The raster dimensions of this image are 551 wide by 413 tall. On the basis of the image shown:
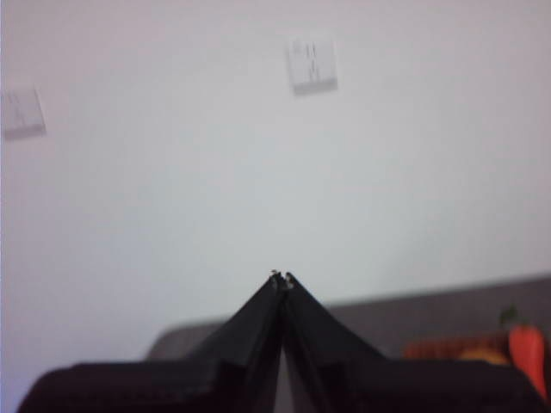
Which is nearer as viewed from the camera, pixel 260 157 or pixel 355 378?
pixel 355 378

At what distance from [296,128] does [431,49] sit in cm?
28.1

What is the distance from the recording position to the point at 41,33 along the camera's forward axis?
69.6 centimetres

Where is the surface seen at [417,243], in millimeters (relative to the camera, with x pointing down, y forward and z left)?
(75, 803, -276)

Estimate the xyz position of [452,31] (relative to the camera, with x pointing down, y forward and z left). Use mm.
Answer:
(-316, 705, -305)

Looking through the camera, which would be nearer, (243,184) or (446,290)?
(243,184)

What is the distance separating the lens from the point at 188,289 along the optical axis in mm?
819

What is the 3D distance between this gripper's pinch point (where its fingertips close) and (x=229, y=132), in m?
0.641

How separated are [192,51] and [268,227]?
0.359 m

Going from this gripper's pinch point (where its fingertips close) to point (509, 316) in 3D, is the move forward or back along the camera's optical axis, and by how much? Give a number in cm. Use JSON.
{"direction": "forward", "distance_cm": 45.2}

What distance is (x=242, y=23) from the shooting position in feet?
2.293

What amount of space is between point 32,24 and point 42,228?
1.243 ft

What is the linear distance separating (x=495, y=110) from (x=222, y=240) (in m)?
0.582

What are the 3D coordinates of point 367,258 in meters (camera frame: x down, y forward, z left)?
(0.106, 0.809, -0.176)

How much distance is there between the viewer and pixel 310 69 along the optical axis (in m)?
0.717

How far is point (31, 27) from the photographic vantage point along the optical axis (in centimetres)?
69.3

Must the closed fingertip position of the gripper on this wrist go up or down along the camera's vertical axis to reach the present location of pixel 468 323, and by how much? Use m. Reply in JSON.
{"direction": "down", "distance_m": 0.186}

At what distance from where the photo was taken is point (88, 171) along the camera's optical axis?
0.756m

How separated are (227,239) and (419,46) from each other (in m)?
0.513

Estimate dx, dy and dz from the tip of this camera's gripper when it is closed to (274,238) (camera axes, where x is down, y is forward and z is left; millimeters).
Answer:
(38, 662, 16)

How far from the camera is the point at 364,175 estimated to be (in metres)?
0.766

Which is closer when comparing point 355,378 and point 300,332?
point 355,378

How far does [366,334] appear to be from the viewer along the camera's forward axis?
72.8 cm

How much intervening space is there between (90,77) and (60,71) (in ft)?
0.176

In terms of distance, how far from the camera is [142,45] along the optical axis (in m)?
0.705

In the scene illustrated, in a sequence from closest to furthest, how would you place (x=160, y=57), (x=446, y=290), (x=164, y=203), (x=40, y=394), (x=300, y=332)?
(x=40, y=394)
(x=300, y=332)
(x=160, y=57)
(x=164, y=203)
(x=446, y=290)

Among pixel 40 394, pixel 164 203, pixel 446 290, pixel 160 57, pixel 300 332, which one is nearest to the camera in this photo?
pixel 40 394
